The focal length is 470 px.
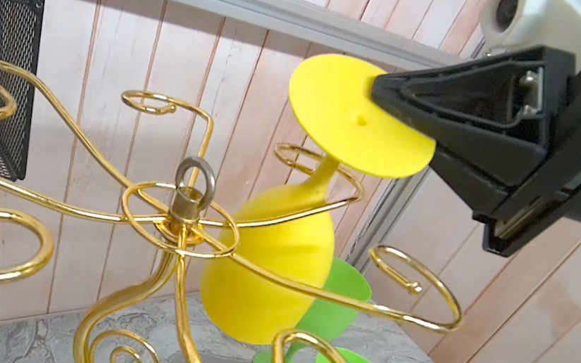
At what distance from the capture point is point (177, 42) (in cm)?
50.6

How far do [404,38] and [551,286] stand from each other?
1.359 feet

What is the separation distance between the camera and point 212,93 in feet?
1.857

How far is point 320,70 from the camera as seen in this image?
247mm

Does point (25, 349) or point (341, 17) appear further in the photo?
point (341, 17)

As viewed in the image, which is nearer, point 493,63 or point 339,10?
point 493,63

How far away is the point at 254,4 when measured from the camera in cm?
49.8

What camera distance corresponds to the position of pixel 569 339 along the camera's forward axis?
30.18 inches

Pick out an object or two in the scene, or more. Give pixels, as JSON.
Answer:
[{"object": "yellow plastic wine glass", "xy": [254, 285]}]

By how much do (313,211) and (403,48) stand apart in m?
0.462

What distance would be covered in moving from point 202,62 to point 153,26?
73 mm

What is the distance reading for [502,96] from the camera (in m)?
0.255

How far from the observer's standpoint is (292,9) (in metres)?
0.526

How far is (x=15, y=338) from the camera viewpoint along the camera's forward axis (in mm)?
459

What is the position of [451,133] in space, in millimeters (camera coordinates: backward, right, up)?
(-236, 67, 17)

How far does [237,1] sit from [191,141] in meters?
0.159

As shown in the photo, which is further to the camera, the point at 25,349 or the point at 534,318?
the point at 534,318

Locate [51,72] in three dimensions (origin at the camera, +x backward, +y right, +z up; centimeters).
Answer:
(-42.6, -22.0, 9.4)
